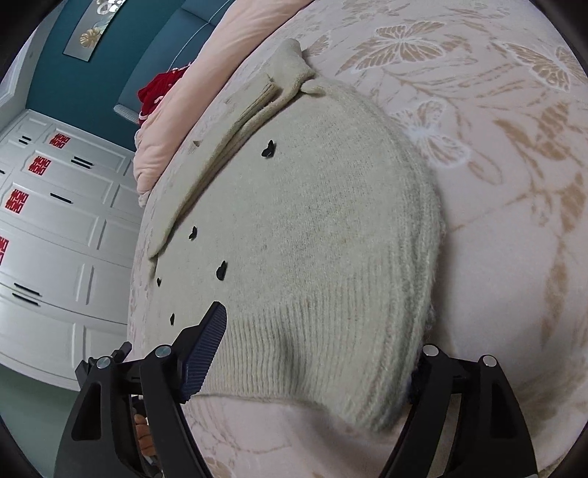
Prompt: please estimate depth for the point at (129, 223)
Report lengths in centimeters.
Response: 141.3

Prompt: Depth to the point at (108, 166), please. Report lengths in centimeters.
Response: 142.3

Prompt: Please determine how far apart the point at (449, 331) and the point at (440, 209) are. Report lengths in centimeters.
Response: 6.0

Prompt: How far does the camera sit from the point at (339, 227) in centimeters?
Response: 12.8

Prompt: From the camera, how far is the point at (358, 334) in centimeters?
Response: 9.6

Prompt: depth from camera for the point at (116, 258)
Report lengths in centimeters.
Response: 120.6

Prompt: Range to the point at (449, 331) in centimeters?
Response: 8.0

